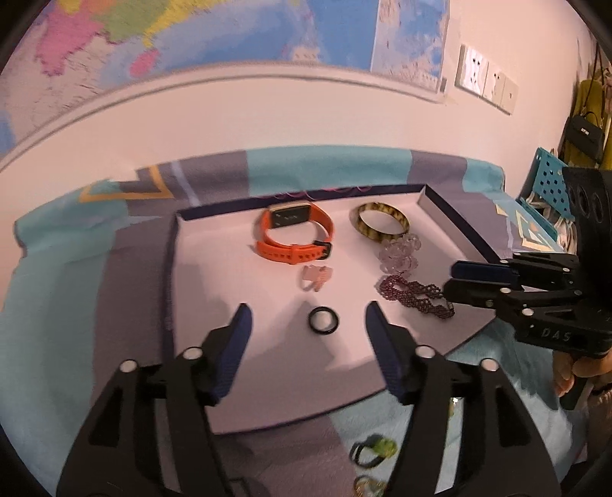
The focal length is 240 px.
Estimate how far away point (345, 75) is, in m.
0.240
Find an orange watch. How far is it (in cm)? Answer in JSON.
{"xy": [296, 213], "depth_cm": 22.9}
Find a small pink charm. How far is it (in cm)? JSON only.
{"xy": [317, 275], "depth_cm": 19.0}
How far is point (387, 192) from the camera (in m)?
0.268
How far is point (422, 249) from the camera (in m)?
0.232
